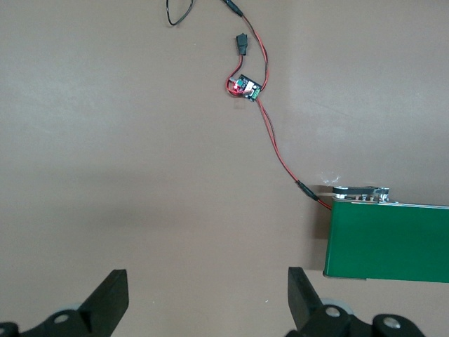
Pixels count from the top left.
Estimate the actual length of the small circuit board seen at column 243, row 84. No need to be exact.
52 mm

camera to the small circuit board seen at column 243, row 84 distance pls
No need to be exact.
534 mm

Before I do anything, I need to know how wide the small circuit board seen at column 243, row 84 is. No need to be exact.
33 mm

